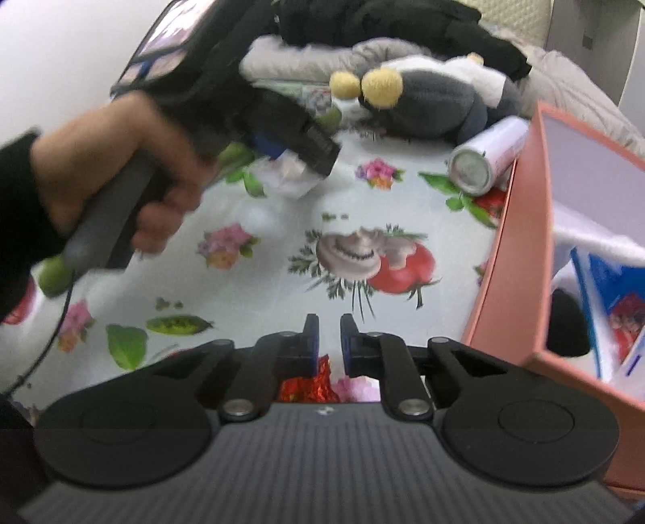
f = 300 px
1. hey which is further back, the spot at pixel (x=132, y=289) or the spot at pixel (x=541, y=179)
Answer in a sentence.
Between the spot at pixel (x=132, y=289) and the spot at pixel (x=541, y=179), the more distant from the lens is the spot at pixel (x=132, y=289).
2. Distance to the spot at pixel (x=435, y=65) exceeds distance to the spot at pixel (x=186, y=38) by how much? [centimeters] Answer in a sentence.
The additional distance from the camera to the spot at pixel (x=435, y=65), beyond the spot at pixel (x=186, y=38), is 22.1 centimetres.
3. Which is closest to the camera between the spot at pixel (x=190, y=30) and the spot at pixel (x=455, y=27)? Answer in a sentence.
Between the spot at pixel (x=190, y=30) and the spot at pixel (x=455, y=27), the one closer to the camera is the spot at pixel (x=190, y=30).
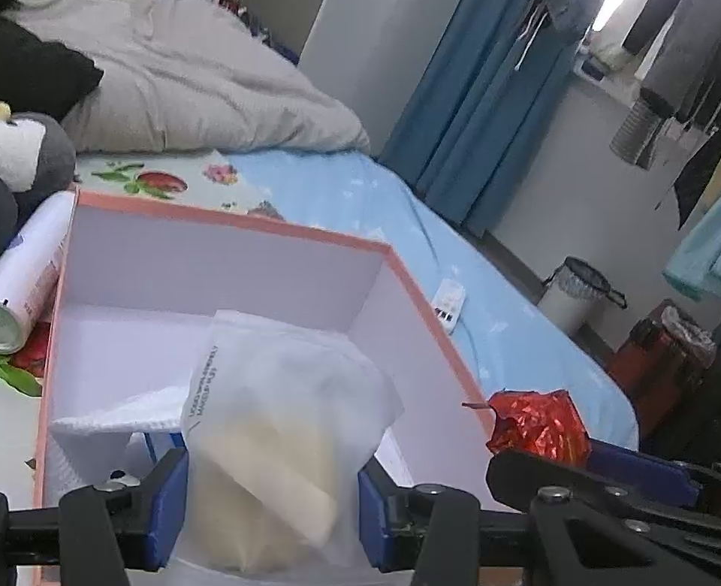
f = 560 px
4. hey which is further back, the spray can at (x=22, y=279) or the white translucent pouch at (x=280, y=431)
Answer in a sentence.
Between the spray can at (x=22, y=279) and the white translucent pouch at (x=280, y=431), the more distant from the lens is the spray can.
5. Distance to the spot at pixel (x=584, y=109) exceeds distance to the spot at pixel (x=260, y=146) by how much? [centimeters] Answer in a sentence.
The additional distance from the camera to the spot at pixel (x=584, y=109), beyond the spot at pixel (x=260, y=146), is 130.3 centimetres.
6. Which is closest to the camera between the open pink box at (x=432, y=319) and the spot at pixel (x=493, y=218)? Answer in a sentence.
Between the open pink box at (x=432, y=319) and the spot at pixel (x=493, y=218), the one closer to the camera is the open pink box at (x=432, y=319).
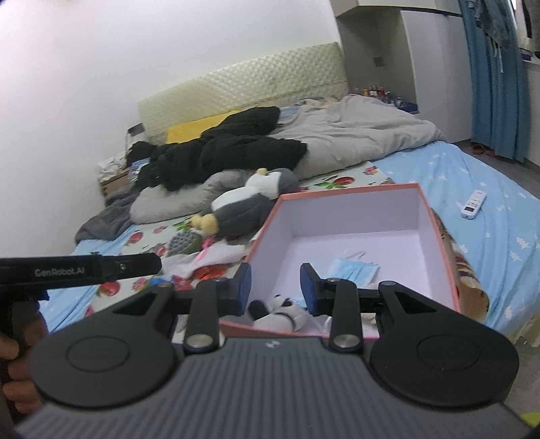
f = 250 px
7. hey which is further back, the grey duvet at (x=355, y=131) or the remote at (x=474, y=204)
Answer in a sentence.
Between the grey duvet at (x=355, y=131) and the remote at (x=474, y=204), the more distant from the lens is the grey duvet.
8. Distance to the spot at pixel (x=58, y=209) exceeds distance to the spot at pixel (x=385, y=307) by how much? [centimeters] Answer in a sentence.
The additional distance from the camera to the spot at pixel (x=58, y=209), beyond the spot at pixel (x=385, y=307), is 121.9 centimetres.
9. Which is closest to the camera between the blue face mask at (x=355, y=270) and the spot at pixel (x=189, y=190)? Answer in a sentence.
Between the blue face mask at (x=355, y=270) and the spot at pixel (x=189, y=190), the one closer to the camera is the blue face mask at (x=355, y=270).
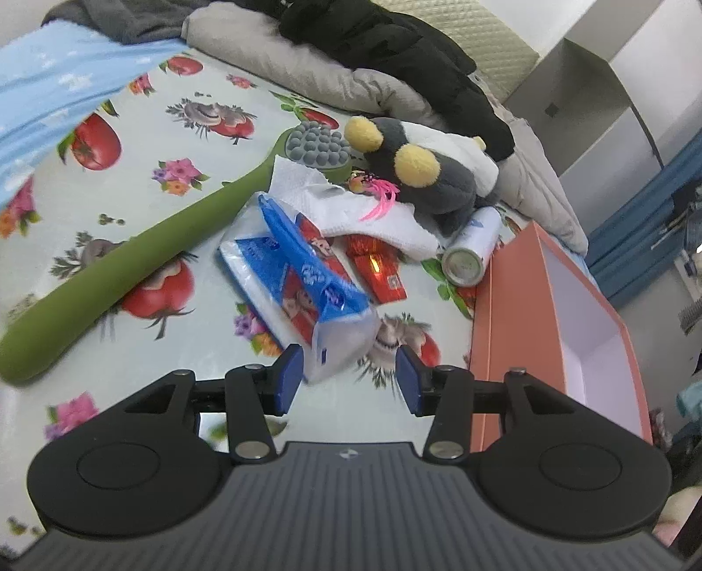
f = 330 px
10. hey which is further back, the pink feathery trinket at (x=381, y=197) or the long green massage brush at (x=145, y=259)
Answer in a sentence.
Between the pink feathery trinket at (x=381, y=197) and the long green massage brush at (x=145, y=259), the more distant from the lens is the pink feathery trinket.
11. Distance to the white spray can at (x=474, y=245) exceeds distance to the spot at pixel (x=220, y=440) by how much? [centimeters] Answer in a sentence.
The additional distance from the camera to the white spray can at (x=474, y=245), beyond the spot at pixel (x=220, y=440), is 22.6 centimetres.
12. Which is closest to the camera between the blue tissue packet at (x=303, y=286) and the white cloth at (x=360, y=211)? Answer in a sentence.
Between the blue tissue packet at (x=303, y=286) and the white cloth at (x=360, y=211), the one closer to the camera is the blue tissue packet.
